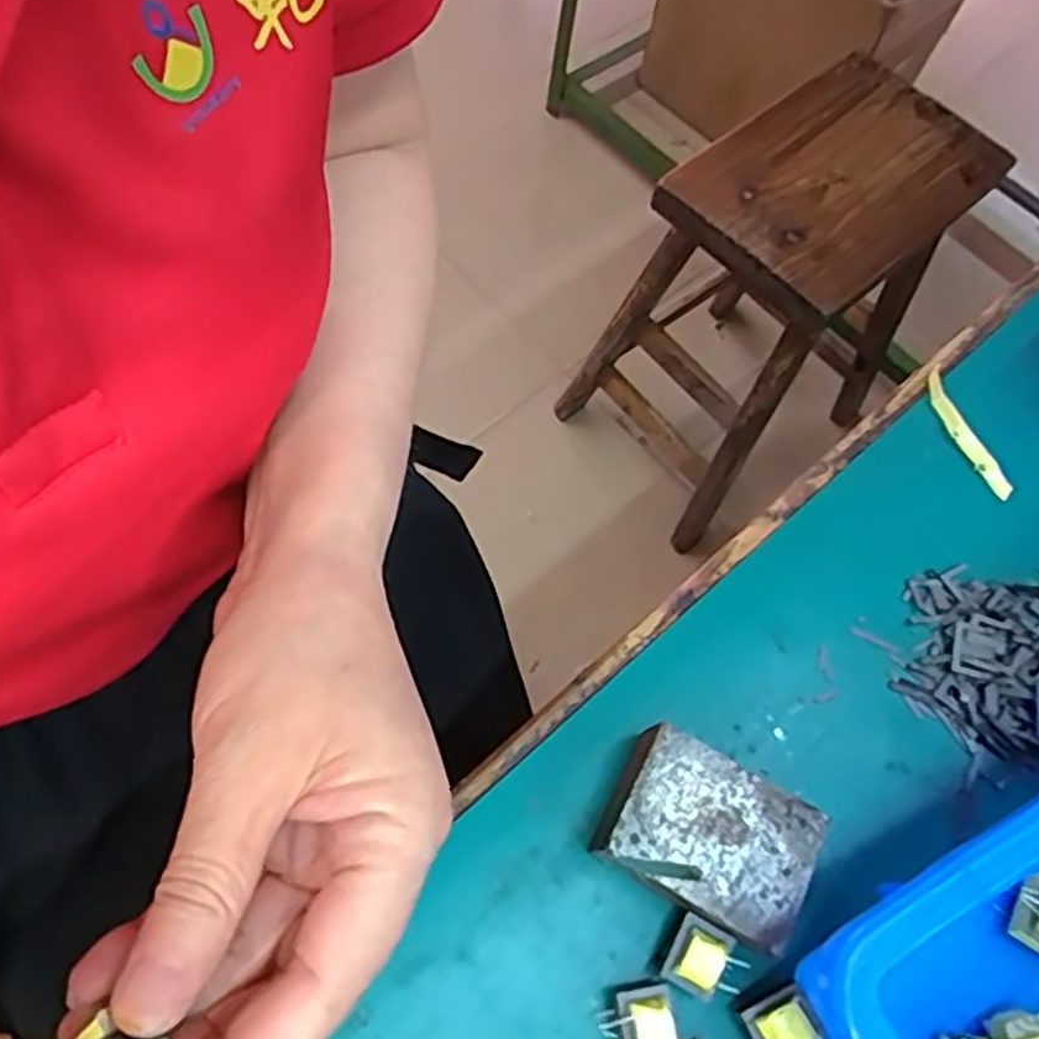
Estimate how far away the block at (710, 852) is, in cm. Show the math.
Edge pixels: (618, 783), (807, 893)
True size: about 6.6 cm
Apparent size = sqrt((807 - 618)^2 + (893 - 783)^2) = 219 px
Focal length: about 830 px
Distance from the camera = focal length * true size / apparent size = 830 * 6.6 / 219 = 25.0 cm
